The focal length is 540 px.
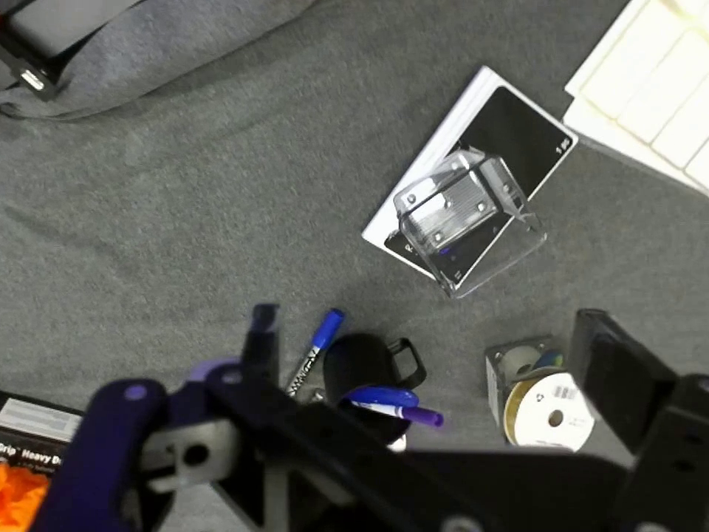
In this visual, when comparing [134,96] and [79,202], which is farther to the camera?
[79,202]

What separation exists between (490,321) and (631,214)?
187 mm

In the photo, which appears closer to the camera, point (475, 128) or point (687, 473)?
point (687, 473)

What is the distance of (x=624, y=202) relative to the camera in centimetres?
58.8

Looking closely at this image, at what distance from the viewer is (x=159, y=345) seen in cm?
58.3

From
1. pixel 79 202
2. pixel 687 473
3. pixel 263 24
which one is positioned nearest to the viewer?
pixel 687 473

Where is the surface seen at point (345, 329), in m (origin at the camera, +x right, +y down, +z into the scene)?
(-0.011, 0.071, 0.607)

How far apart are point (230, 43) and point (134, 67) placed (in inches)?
3.17

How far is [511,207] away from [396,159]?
119 millimetres

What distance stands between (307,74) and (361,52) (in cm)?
5.2

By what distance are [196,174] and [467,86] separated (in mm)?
268

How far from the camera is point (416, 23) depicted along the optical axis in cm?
48.2

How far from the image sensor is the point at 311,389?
25.03 inches

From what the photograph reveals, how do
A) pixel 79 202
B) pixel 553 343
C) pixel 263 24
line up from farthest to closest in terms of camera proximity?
pixel 553 343 → pixel 79 202 → pixel 263 24

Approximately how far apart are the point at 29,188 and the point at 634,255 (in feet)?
2.067

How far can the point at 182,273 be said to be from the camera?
21.71 inches

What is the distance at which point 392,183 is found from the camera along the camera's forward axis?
1.781ft

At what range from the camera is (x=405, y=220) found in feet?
1.731

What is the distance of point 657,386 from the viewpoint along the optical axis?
126 millimetres

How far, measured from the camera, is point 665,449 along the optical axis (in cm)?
9.0

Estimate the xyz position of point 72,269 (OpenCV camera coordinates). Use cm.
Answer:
(-28.3, 0.3, 53.2)

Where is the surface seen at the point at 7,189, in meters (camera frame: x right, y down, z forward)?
(-0.321, -0.071, 0.491)
